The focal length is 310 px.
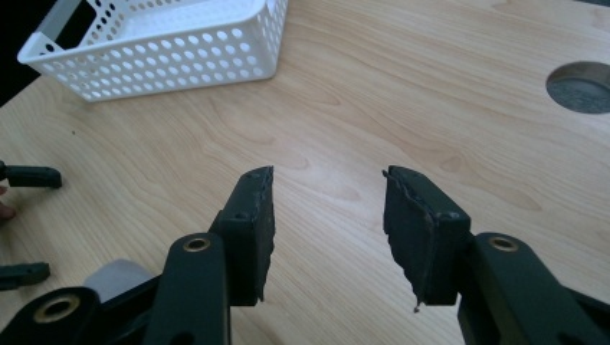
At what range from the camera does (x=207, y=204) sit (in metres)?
0.260

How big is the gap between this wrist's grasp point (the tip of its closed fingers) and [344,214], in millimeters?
116

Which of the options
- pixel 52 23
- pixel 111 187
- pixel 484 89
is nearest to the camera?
pixel 484 89

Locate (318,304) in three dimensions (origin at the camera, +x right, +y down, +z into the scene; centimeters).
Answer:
(0.9, 8.5, 20.0)

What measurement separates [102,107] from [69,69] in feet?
0.182

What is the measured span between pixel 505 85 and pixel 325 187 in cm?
16.0

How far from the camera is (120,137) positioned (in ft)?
1.087

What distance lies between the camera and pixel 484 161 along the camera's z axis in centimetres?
21.7

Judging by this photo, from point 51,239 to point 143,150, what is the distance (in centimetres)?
11.4

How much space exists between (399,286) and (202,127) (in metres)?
0.226

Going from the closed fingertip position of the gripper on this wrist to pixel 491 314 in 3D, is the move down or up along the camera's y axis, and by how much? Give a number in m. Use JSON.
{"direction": "down", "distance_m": 0.019}

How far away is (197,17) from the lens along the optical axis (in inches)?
15.92

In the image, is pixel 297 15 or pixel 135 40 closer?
pixel 135 40

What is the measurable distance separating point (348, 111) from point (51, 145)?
1.120ft

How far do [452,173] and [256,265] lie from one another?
0.610 feet

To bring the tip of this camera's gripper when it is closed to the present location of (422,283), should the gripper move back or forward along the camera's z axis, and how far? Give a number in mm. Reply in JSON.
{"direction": "back", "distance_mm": 37}

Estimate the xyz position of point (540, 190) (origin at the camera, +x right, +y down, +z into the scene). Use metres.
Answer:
(0.151, 0.012, 0.198)

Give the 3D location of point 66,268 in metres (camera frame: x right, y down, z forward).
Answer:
(-0.204, 0.083, 0.267)

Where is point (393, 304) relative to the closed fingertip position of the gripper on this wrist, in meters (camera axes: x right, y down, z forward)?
(0.045, 0.074, 0.077)

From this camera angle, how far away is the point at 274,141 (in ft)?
0.895

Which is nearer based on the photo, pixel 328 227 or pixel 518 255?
pixel 518 255

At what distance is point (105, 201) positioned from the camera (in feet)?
0.957

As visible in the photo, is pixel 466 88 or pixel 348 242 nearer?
pixel 348 242

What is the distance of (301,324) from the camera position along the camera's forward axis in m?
0.197

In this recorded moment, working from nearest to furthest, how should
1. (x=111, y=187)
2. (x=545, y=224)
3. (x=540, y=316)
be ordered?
1. (x=540, y=316)
2. (x=545, y=224)
3. (x=111, y=187)

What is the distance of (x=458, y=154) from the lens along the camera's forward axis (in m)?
0.224

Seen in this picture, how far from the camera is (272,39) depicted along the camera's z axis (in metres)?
0.294
